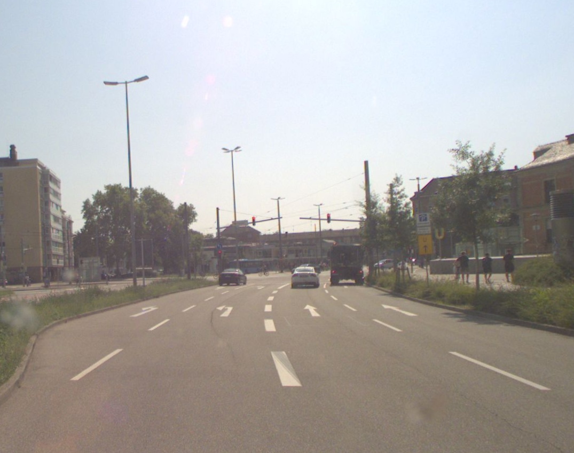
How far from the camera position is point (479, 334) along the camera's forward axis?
12525mm

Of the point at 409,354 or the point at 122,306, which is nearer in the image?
the point at 409,354

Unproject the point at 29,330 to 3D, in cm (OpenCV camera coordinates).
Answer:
(-566, 224, 1029)

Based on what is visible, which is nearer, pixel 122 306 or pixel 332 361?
pixel 332 361

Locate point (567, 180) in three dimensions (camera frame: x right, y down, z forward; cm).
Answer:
(2774, -443, 6414)

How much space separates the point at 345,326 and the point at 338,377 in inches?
271

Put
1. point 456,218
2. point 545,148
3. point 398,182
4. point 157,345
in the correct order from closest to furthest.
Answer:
point 157,345 → point 456,218 → point 398,182 → point 545,148

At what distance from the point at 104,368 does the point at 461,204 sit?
13.6 meters

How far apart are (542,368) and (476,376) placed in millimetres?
1322

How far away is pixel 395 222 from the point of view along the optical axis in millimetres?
31087

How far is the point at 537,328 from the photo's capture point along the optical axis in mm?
13647

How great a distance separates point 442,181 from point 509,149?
2.16m

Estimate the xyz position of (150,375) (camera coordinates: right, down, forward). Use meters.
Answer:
(-2.00, 2.12, 7.15)

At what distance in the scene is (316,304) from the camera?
21.5m

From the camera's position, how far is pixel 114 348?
961 centimetres

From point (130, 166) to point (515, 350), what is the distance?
22.7 metres

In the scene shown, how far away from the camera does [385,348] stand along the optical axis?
9991 millimetres

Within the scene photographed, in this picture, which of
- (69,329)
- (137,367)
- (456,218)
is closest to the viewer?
(137,367)

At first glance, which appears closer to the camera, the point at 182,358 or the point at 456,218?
the point at 182,358

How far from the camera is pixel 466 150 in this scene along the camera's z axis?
19442 millimetres

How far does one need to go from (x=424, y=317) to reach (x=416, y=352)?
6.63m

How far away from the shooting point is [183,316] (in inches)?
639

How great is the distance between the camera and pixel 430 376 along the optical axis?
775cm
